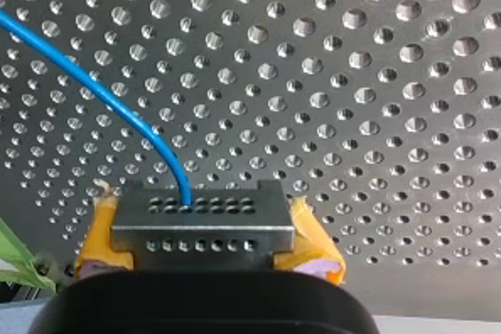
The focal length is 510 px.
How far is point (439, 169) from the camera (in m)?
0.26
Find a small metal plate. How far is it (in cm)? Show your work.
Pixel: (223, 233)
Opposite edges: (113, 225), (290, 225)
Span in the image = 290 - 113 = 177 px
Actual span: about 3.9 cm
Distance = focal length * actual span / span in the image = 510 * 3.9 / 177 = 11.2 cm
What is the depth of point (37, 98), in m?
0.29
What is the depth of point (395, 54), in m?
0.21
